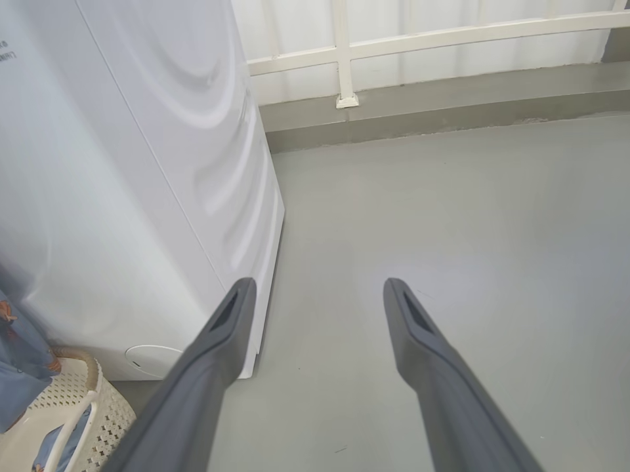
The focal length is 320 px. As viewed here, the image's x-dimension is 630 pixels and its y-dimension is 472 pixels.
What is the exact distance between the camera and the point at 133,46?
0.813 feet

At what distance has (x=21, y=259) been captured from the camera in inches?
12.42

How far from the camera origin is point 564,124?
875 millimetres

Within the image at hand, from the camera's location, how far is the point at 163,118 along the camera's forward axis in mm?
284

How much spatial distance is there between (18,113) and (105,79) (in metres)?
0.057

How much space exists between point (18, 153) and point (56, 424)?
1.459ft

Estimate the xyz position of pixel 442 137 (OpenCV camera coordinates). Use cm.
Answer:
(36.1, -27.7, 92.7)

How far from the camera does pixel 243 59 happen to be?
535mm

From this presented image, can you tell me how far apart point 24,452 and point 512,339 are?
70.8 centimetres

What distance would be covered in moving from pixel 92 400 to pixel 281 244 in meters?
0.418

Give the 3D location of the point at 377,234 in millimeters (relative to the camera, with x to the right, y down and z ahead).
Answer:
(127, -3, 666)

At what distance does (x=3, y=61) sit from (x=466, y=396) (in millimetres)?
271

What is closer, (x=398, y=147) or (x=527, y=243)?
(x=527, y=243)

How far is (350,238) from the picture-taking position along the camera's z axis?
0.673m

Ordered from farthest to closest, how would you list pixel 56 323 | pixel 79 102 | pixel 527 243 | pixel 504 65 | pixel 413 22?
1. pixel 504 65
2. pixel 413 22
3. pixel 527 243
4. pixel 56 323
5. pixel 79 102

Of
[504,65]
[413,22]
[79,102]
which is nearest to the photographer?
[79,102]

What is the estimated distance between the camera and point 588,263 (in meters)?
0.529

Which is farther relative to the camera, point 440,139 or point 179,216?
point 440,139

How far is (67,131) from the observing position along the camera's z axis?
20.4 cm

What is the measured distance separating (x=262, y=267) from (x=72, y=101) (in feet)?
1.263

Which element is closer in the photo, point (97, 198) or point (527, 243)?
point (97, 198)

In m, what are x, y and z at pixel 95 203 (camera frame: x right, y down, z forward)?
(-0.167, -0.025, 0.243)

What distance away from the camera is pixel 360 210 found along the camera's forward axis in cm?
73.8
